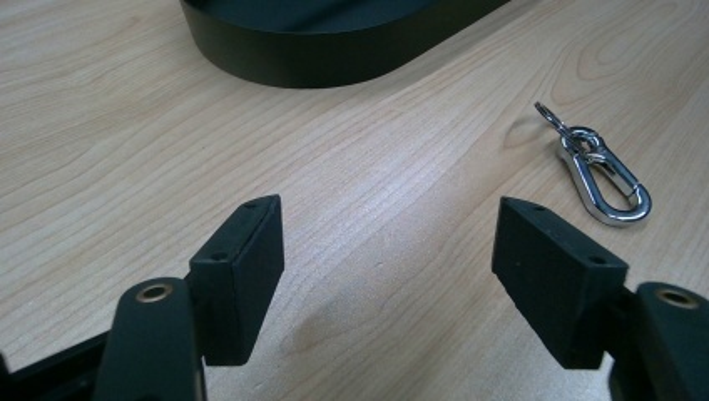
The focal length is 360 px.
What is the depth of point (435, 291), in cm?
12.7
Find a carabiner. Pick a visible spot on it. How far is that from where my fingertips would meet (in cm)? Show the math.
Where the fingertips would meet: at (385, 224), depth ≈ 11.4 cm
Carabiner: at (584, 152), depth ≈ 15.5 cm
Ahead = object depth − fingertip depth = 15.5 − 11.4 = 4.1 cm
Right of the fingertips ≈ 8.9 cm
Down from the fingertips ≈ -2.8 cm
Distance = √(ahead² + right² + down²) = √(4.1² + 8.9² + (-2.8)²) = 10.2 cm
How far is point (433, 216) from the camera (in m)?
0.14
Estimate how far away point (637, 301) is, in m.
0.06
